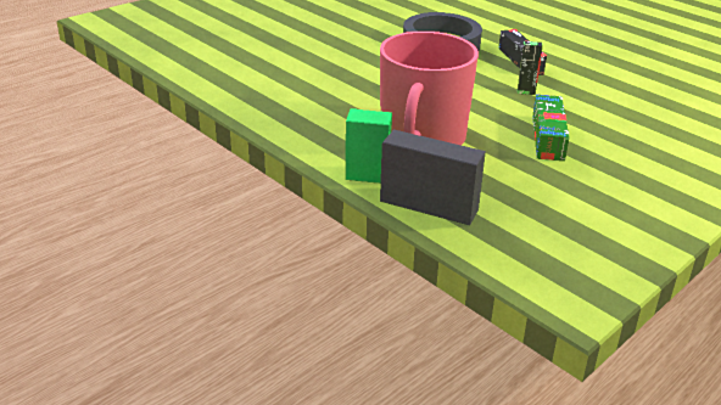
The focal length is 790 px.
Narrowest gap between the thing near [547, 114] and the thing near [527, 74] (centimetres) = 5
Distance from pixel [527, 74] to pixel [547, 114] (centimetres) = 10
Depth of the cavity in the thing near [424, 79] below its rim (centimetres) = 9
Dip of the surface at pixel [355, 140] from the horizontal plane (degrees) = 90
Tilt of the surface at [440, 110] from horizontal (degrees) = 88
